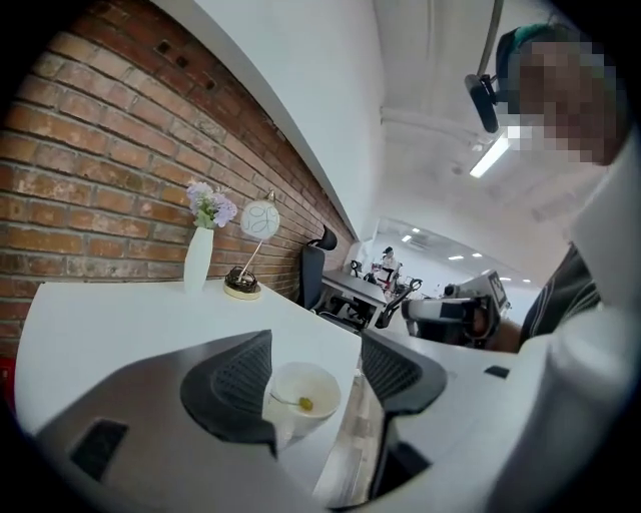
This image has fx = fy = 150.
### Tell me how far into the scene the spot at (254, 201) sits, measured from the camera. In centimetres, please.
45.8 cm.

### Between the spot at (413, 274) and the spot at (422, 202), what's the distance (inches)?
94.6 in.

